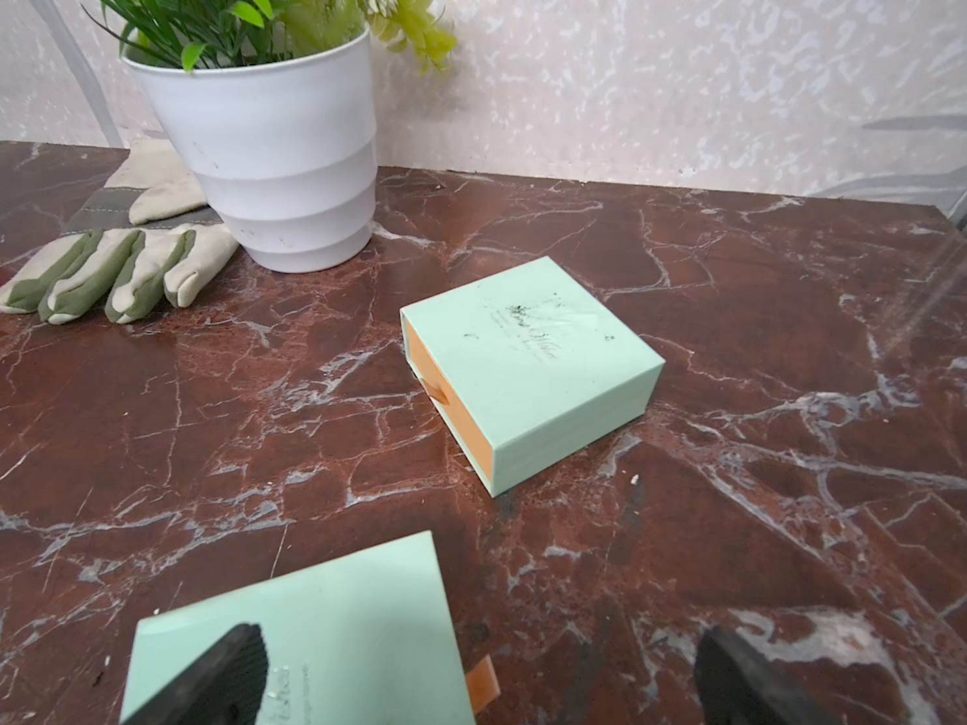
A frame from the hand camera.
> How should the jaws travel relative to themselves to get to the mint jewelry box at (535, 372)?
A. 1.0 in right, 0.4 in up, 4.5 in forward
B. 1.0 in left, 0.4 in up, 4.5 in forward
A.
